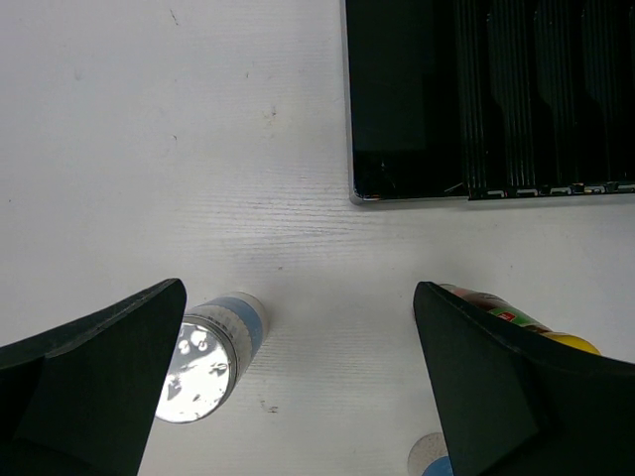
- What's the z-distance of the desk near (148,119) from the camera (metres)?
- 0.364 m
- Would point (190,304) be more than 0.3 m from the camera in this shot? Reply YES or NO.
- YES
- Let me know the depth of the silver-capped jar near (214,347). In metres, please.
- 0.212 m
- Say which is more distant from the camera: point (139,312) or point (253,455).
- point (253,455)
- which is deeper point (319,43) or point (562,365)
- point (319,43)
